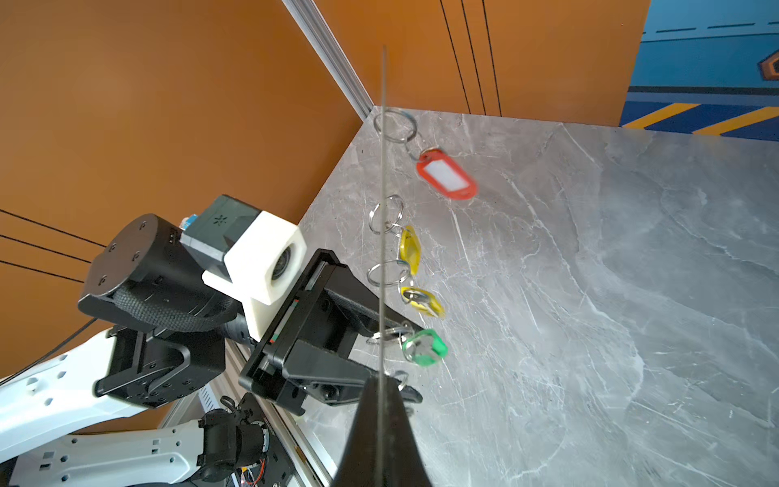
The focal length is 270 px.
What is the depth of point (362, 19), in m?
0.585
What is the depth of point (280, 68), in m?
0.649
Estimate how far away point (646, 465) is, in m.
0.300
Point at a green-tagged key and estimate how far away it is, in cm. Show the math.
Pixel: (426, 349)
Edge pixels: (409, 360), (440, 337)
Apparent size = sqrt((440 - 409)^2 + (360 - 337)^2) = 39 px
True size ≈ 2.5 cm
Distance from the camera = focal length * true size / apparent size = 270 * 2.5 / 39 = 17.3 cm
